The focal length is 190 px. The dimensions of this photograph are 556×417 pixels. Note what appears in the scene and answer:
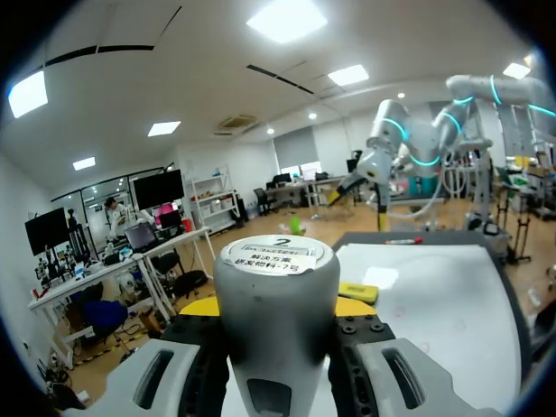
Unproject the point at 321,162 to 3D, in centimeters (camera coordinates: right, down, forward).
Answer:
(128.8, -135.6, 545.5)

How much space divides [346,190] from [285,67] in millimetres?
2581

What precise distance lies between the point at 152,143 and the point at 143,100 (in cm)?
196.7

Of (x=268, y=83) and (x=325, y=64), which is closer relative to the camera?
(x=325, y=64)

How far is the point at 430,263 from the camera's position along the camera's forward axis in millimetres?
428

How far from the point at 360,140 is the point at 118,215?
5533 mm

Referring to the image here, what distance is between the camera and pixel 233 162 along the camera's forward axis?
5392mm

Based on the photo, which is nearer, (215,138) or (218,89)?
(218,89)

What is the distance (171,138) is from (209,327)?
4.783 m

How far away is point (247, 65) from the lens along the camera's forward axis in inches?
77.02

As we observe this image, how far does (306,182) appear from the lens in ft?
17.082

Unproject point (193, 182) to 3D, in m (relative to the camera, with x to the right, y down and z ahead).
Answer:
(-2.043, -0.636, 4.298)

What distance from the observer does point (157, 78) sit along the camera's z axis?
1.564m

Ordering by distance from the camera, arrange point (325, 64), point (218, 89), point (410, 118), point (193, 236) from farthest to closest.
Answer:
point (218, 89)
point (325, 64)
point (193, 236)
point (410, 118)

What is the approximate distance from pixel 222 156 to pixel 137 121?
291.0cm

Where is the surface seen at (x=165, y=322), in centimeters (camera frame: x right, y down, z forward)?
(-113.2, 112.1, 141.1)

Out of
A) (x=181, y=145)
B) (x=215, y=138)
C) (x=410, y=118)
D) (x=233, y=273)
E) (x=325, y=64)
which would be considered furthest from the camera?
(x=215, y=138)

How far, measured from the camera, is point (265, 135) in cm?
564.1

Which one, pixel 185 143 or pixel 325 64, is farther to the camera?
pixel 185 143

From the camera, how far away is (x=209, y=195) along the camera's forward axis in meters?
4.700

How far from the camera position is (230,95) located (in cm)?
271.5

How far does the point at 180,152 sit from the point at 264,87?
2.868m

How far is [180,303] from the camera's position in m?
1.793
